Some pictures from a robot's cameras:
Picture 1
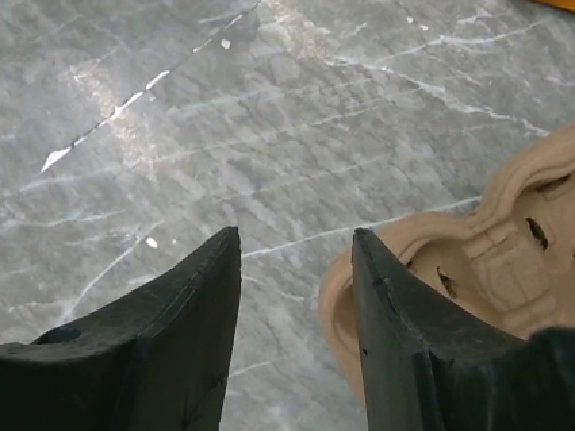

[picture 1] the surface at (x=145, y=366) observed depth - 0.07m
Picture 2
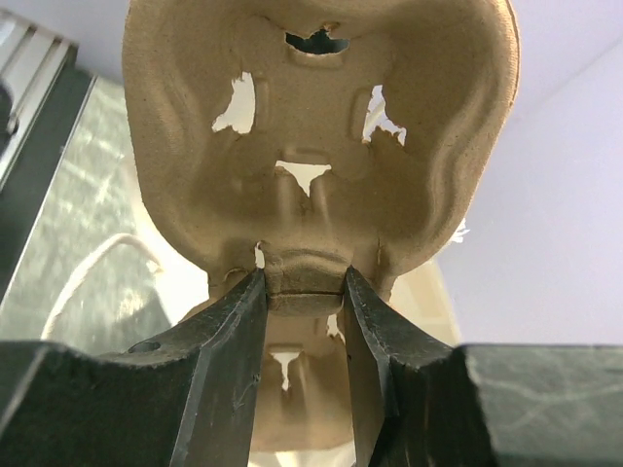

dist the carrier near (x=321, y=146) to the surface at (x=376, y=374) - 0.09m
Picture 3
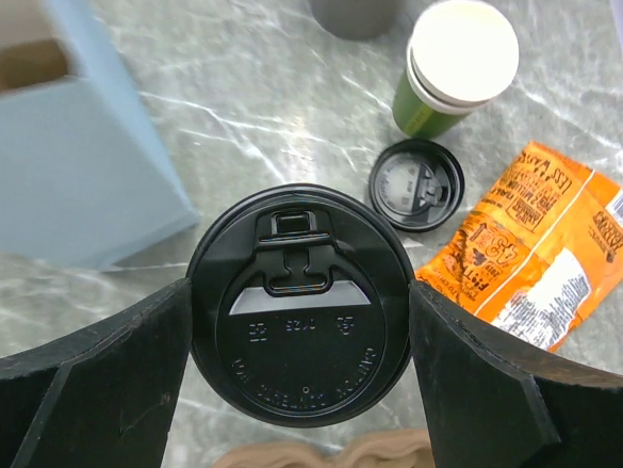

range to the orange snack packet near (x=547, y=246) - 0.40m
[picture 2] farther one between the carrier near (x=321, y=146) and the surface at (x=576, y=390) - the carrier near (x=321, y=146)
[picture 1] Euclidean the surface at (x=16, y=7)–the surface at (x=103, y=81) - 0.08m
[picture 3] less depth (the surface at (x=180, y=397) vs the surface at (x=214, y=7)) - the surface at (x=180, y=397)
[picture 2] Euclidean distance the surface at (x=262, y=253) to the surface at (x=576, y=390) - 0.11m
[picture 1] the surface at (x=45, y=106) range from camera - 0.36m
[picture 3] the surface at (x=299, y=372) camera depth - 0.15m
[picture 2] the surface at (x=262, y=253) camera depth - 0.13m
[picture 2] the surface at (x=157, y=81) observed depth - 0.09m
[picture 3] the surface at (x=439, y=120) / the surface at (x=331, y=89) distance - 0.14m
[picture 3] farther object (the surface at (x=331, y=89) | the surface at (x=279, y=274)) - the surface at (x=331, y=89)
